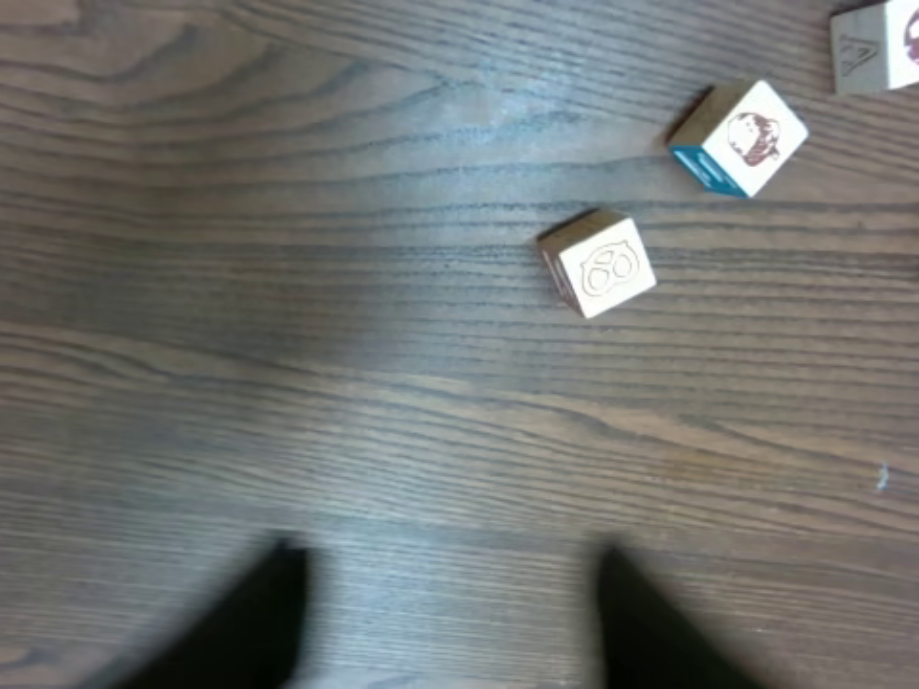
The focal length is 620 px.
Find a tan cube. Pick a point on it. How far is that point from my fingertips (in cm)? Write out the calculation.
Where the fingertips would meet: at (424, 566), depth ≈ 9.5 cm
Tan cube: at (592, 251), depth ≈ 23.2 cm
Forward = object depth − fingertip depth = 23.2 − 9.5 = 13.7 cm
Right of the fingertips ≈ 6.1 cm
Down from the fingertips ≈ -6.9 cm
Straight-line distance = √(forward² + right² + down²) = √(13.7² + 6.1² + (-6.9)²) = 16.5 cm
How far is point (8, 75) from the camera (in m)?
0.219
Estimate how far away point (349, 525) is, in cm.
29.1
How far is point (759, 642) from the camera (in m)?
0.343
